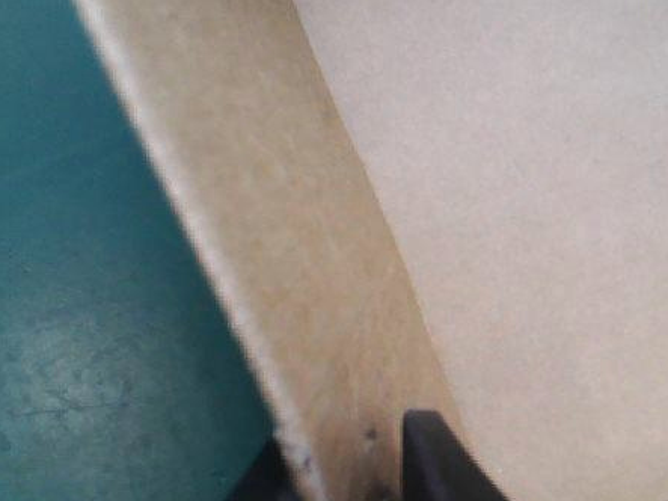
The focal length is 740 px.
The straight-line distance between the gripper tips and the teal-green cover at column 14, row 328 is 0.12 meters.
